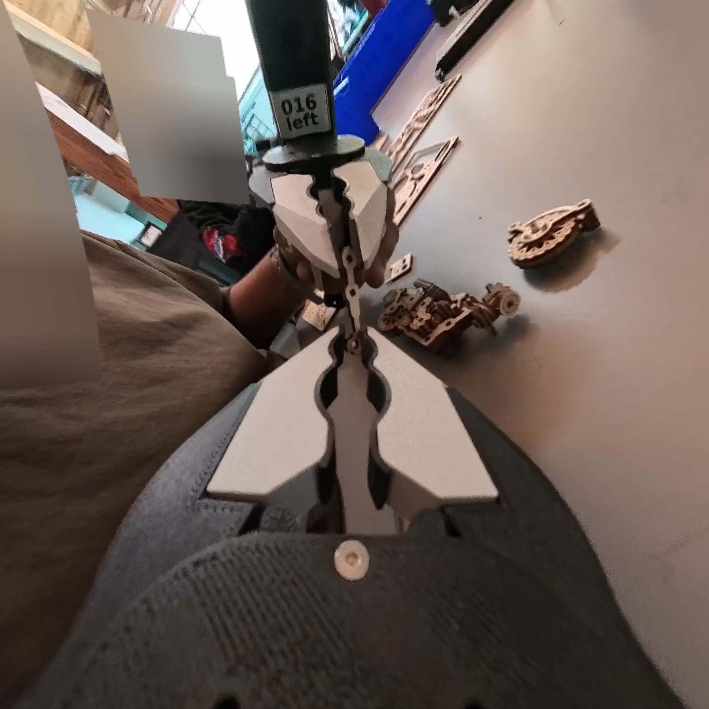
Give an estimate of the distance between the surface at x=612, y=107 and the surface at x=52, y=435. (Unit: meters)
0.380 m
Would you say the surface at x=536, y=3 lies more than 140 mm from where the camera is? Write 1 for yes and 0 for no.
1
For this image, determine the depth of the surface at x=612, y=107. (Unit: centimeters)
19.0 cm
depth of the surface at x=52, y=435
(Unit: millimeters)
154 mm
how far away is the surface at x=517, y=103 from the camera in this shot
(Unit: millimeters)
277 mm
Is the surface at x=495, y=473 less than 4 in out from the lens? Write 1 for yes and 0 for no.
1
